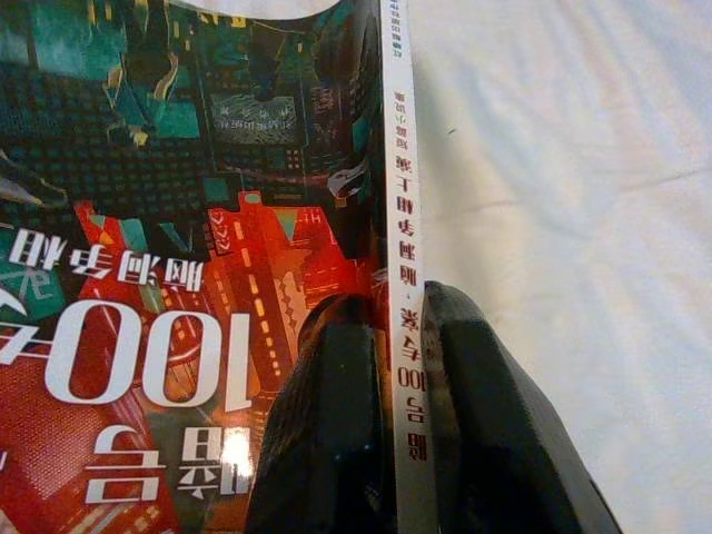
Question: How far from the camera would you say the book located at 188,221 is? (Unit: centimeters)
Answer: 13.4cm.

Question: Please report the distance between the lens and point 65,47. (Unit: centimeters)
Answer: Roughly 13.0cm from the viewpoint.

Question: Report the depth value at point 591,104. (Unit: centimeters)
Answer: It's 20.0cm away.

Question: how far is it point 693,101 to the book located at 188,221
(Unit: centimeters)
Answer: Looks like 22.6cm.

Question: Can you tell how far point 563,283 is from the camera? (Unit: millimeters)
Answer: About 157mm.

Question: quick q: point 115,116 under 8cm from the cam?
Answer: Nope

